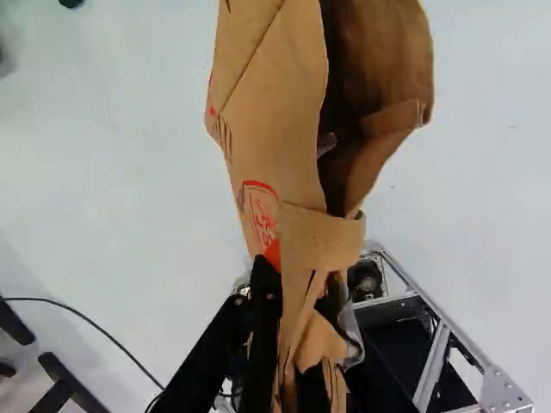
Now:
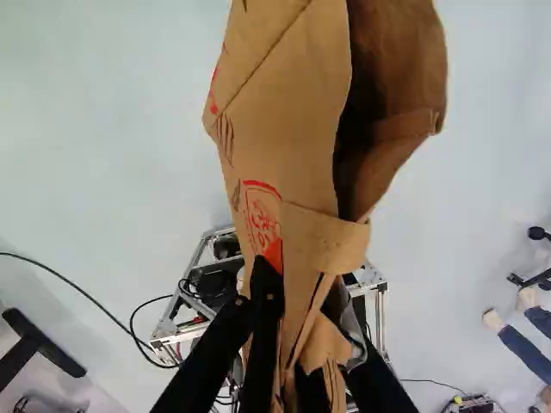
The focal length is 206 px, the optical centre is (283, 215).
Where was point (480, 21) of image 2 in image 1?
out of view
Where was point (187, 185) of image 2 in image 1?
[218, 226]
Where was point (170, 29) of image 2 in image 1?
[198, 61]
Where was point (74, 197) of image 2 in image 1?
[105, 242]
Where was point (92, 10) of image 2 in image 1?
[118, 51]
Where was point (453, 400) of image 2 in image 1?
out of view
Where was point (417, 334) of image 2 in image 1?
hidden
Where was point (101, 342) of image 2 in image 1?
[131, 392]
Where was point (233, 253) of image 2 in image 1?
hidden
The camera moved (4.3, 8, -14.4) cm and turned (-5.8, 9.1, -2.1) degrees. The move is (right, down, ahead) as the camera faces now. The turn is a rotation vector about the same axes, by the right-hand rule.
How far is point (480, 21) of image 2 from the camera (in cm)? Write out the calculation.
In image 1: out of view, so can't triangulate
Depth ≈ 73.1 cm
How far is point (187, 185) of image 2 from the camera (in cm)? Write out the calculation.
In image 1: (218, 226)
Lens distortion: small
With the camera's turn undone = (218, 226) rotated by (5.8, -9.1, 2.1) degrees = (180, 202)
Parallax in y = 202 − 185 = 17 px
Pixels from centre = 202 − 215 = -13 px
Depth = (focal length × move down − pixels from centre × move ahead) ÷ parallax = (206 × 8 − (-13) × (-14.4)) ÷ 17 = (1648 − 187.2) ÷ 17 = 1460.8 ÷ 17 = 85.9 cm
